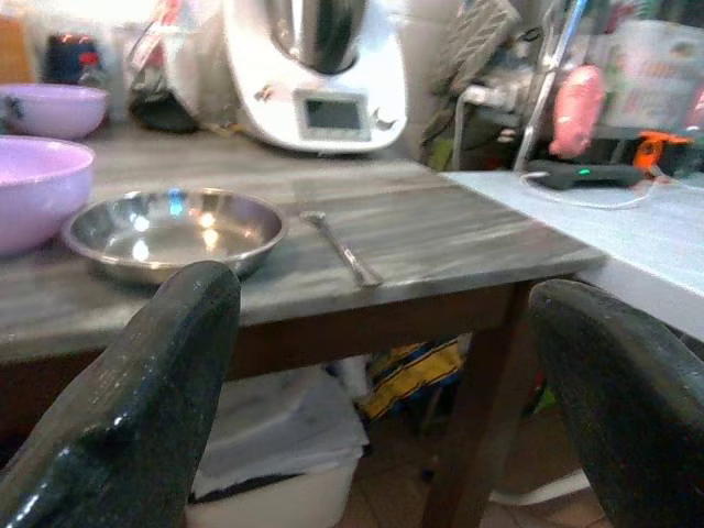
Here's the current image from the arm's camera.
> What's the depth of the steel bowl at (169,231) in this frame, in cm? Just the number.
35.9
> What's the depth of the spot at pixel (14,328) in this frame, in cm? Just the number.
24.9
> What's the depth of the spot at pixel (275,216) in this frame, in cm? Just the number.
36.9
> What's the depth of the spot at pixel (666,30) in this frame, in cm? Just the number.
78.3
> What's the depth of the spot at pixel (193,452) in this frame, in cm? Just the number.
7.6
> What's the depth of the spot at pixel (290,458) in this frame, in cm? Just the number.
72.2
